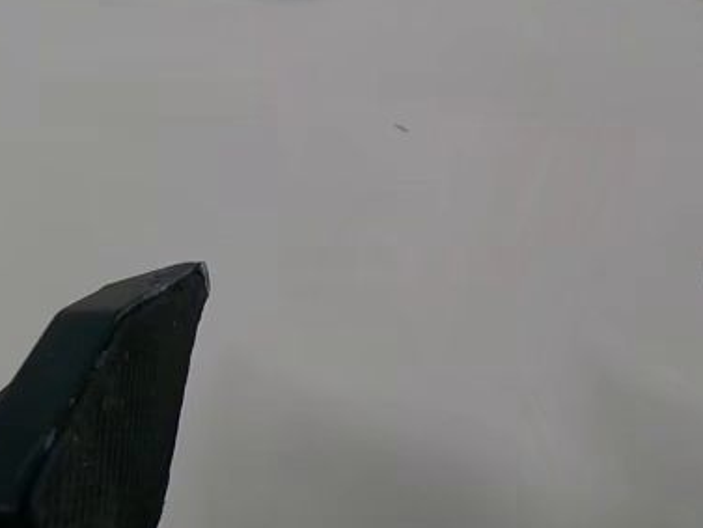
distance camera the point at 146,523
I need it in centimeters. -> 8.2cm
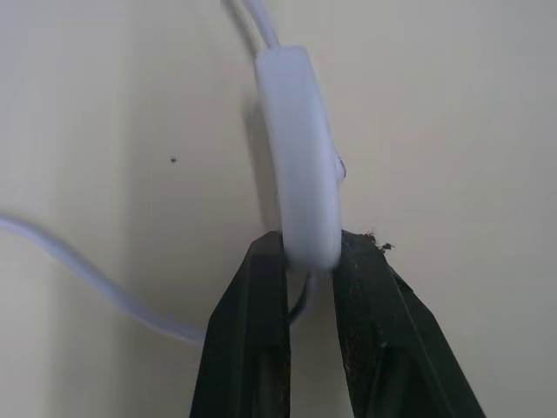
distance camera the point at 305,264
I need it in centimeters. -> 8.0cm
